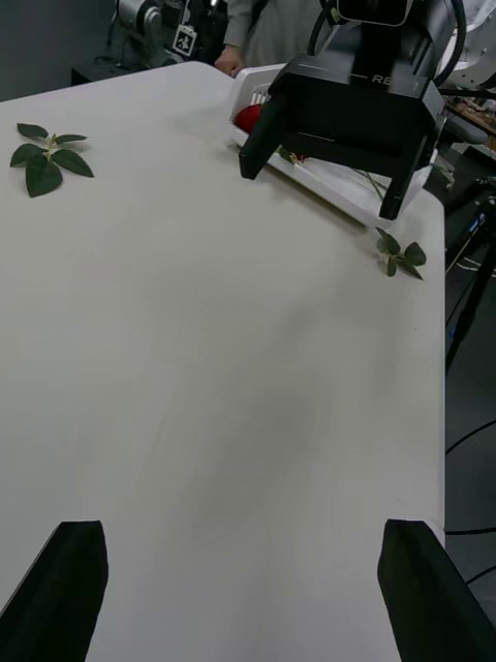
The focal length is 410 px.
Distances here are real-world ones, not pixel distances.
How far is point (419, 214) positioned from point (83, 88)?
28.17 inches

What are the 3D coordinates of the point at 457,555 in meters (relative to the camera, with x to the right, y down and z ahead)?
(0.698, 0.742, 1.323)

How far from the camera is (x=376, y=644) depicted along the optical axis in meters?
0.29

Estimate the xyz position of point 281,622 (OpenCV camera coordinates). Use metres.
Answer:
(0.025, 0.204, 0.281)

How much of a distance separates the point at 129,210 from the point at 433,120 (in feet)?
1.22

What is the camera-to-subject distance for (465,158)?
14.620 ft

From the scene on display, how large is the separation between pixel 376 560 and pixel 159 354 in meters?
0.26

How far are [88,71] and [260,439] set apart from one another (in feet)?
7.92

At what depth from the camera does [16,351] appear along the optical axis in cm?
33.8

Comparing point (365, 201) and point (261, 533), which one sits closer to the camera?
point (261, 533)

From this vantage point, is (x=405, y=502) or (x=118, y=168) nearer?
(x=405, y=502)

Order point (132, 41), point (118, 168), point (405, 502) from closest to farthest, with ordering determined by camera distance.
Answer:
point (405, 502), point (118, 168), point (132, 41)

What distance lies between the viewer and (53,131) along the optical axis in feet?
1.87

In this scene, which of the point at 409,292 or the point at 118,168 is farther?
the point at 409,292

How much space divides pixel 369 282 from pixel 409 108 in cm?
38.1

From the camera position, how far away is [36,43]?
2.54 metres

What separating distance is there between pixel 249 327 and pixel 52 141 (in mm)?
374

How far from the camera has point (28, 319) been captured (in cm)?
36.2

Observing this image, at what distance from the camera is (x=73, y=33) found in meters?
2.86

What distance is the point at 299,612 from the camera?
28.9 cm

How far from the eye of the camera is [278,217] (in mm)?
650

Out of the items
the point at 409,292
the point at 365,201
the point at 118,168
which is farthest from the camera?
the point at 365,201

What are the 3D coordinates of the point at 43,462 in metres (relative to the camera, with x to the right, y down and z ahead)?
(-0.146, 0.095, 0.290)
